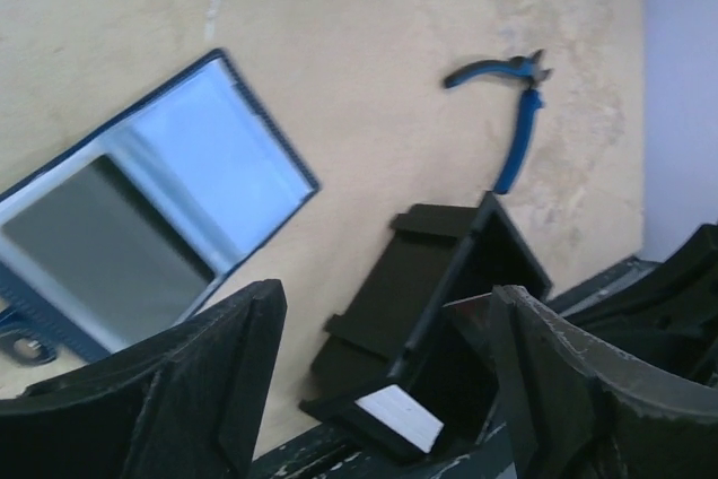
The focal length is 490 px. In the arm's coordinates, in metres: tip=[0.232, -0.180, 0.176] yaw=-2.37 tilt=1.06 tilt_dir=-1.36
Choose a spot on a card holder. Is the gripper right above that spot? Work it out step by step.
Card holder: pixel (141, 220)
Going straight down, the gripper lands at: (194, 251)
Error right in the image ≈ -0.027 m
Error up in the image ≈ 0.018 m
Image right, in the arm's axes = (cos(yaw), sin(yaw)) = (cos(-2.37), sin(-2.37)) = (-0.717, -0.697)
Image up, in the arm's axes = (-sin(yaw), cos(yaw)) = (0.697, -0.717)
Move = error right × image right + error up × image up = -0.027 × (-0.717, -0.697) + 0.018 × (0.697, -0.717) = (0.032, 0.006) m
Goal = tip + move = (0.232, -0.180) + (0.032, 0.006) = (0.264, -0.174) m
Distance to move = √(0.032² + 0.006²) = 0.033 m
Lined up (within 0.02 m)? 0.033 ≥ 0.02, so no
